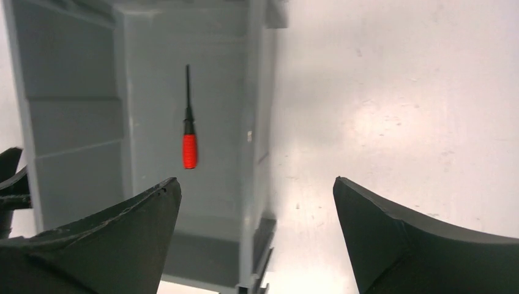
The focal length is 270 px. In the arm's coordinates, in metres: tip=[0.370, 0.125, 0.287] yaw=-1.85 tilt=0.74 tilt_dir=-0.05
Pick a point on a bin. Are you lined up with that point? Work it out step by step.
Bin: at (73, 128)
Where the gripper would land, going straight down: (295, 133)
Gap right in the picture ≈ -0.297 m
Gap up in the picture ≈ 0.013 m
Picture right, in the arm's axes = (cos(yaw), sin(yaw)) = (cos(-1.85), sin(-1.85)) = (-0.276, -0.961)
Picture up, in the arm's axes = (-sin(yaw), cos(yaw)) = (0.961, -0.276)
Move = gap right × picture right + gap up × picture up = -0.297 × (-0.276, -0.961) + 0.013 × (0.961, -0.276) = (0.094, 0.282) m
Goal = tip + move = (0.370, 0.125) + (0.094, 0.282) = (0.464, 0.407) m
Length of the move = √(0.094² + 0.282²) = 0.297 m
Lined up (within 0.02 m)? 0.297 ≥ 0.02, so no
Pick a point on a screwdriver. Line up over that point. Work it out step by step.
Screwdriver: at (190, 141)
Where the gripper would land, going straight down: (295, 133)
Gap right in the picture ≈ -0.168 m
Gap up in the picture ≈ -0.014 m
Picture right, in the arm's axes = (cos(yaw), sin(yaw)) = (cos(-1.85), sin(-1.85)) = (-0.276, -0.961)
Picture up, in the arm's axes = (-sin(yaw), cos(yaw)) = (0.961, -0.276)
Move = gap right × picture right + gap up × picture up = -0.168 × (-0.276, -0.961) + (-0.014) × (0.961, -0.276) = (0.033, 0.165) m
Goal = tip + move = (0.370, 0.125) + (0.033, 0.165) = (0.403, 0.290) m
Length of the move = √(0.033² + 0.165²) = 0.168 m
Lined up already (within 0.02 m)? 0.168 ≥ 0.02, so no
